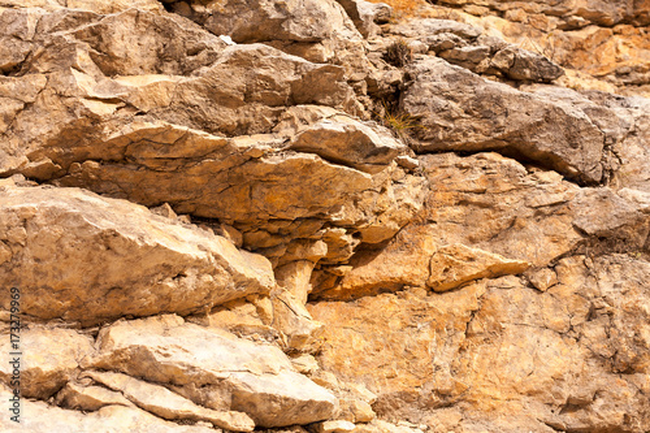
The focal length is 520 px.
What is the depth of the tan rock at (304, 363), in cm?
641.8
